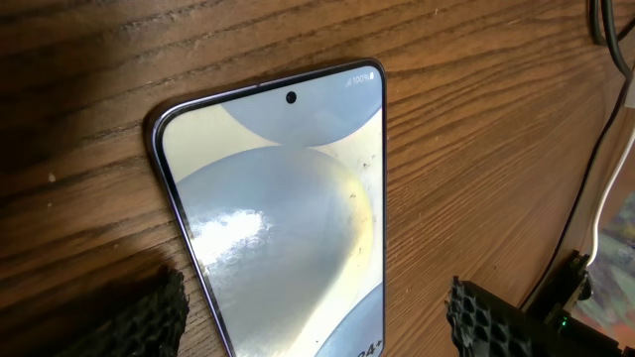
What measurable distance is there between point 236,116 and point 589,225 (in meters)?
0.608

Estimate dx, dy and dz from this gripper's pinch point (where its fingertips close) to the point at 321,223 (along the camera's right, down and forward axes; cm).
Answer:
(0.2, -1.7, 2.5)

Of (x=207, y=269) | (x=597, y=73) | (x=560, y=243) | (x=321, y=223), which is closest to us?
(x=207, y=269)

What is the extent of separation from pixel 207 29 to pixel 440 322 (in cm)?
25.1

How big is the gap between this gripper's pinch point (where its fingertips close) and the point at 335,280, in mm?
44

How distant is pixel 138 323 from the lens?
75 millimetres

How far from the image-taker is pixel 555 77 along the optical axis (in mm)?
223

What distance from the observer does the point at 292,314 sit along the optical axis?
128 millimetres

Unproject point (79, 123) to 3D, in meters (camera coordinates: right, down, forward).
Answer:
(-0.053, -0.012, 0.070)

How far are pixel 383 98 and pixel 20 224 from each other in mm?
111

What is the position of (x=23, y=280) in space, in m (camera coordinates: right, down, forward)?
(-0.068, 0.023, 0.074)

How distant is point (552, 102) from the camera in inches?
9.31

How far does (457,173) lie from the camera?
0.597 feet

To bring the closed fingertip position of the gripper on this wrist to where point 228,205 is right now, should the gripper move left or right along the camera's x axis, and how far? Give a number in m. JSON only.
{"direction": "left", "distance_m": 0.026}

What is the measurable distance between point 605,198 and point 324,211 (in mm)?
589

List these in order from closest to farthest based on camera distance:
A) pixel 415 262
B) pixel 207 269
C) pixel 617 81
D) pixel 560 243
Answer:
pixel 207 269, pixel 415 262, pixel 617 81, pixel 560 243

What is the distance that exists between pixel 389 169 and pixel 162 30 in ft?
0.328

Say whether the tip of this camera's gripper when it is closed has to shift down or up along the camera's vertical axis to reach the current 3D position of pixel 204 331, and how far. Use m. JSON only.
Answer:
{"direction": "down", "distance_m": 0.019}

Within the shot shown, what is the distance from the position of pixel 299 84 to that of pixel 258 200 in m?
0.037

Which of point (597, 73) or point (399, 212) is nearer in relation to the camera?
point (399, 212)

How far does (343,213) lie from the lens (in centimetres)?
12.7

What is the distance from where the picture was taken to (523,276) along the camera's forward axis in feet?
1.164

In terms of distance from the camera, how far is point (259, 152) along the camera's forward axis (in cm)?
9.5

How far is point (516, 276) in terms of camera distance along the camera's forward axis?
13.27 inches

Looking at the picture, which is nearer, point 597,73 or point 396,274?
point 396,274

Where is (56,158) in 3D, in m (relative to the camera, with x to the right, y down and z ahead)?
(-0.058, -0.005, 0.070)

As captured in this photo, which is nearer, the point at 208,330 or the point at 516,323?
the point at 516,323
